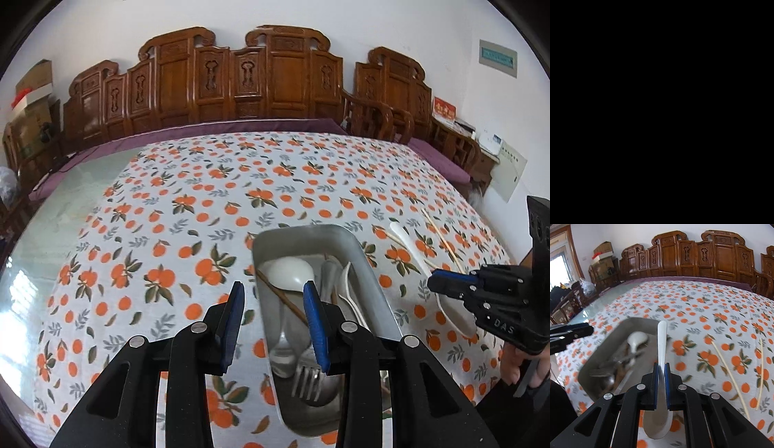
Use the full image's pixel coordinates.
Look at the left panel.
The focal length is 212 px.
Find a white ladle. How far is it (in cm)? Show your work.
Position in the image: (289, 272)
Edges: (260, 270), (314, 276)
Span in pixels = √((314 − 260)² + (276 − 270)²) = 54 px
Actual span ≈ 6.6 cm
Distance from the camera = focal length × actual span / span in pixels = 212 × 6.6 / 54 = 25.9 cm
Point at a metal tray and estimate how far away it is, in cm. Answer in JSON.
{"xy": [371, 272], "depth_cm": 20.8}
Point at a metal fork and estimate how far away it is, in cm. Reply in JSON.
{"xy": [307, 362], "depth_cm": 17.8}
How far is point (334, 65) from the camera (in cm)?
98.0
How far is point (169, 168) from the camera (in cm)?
45.1
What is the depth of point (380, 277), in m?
0.259
